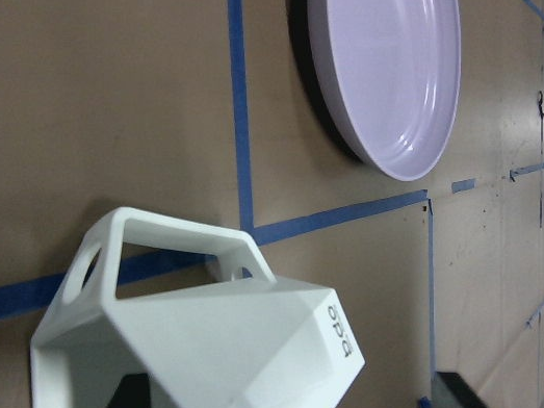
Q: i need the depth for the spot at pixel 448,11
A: 38.1 cm
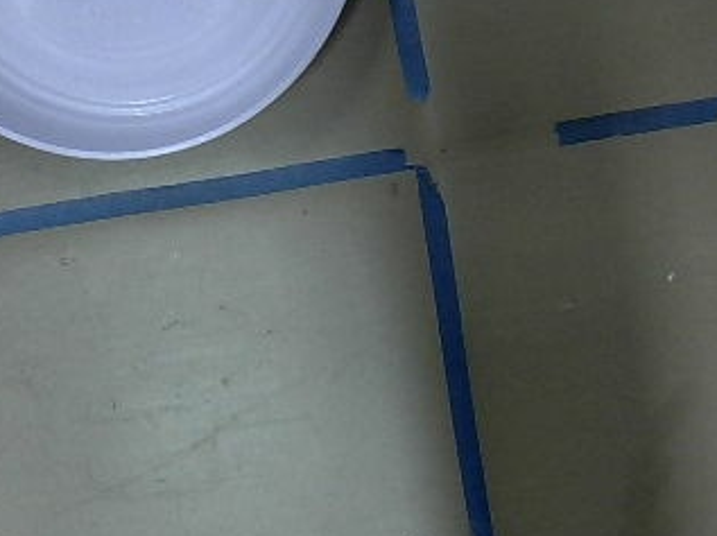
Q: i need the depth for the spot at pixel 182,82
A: 42.8 cm
